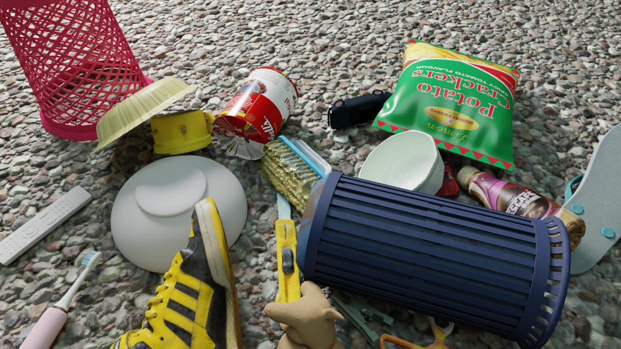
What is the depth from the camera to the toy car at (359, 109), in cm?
69.8
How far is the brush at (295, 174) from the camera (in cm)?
60.9
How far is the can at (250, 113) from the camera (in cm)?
66.3
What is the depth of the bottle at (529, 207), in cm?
56.6
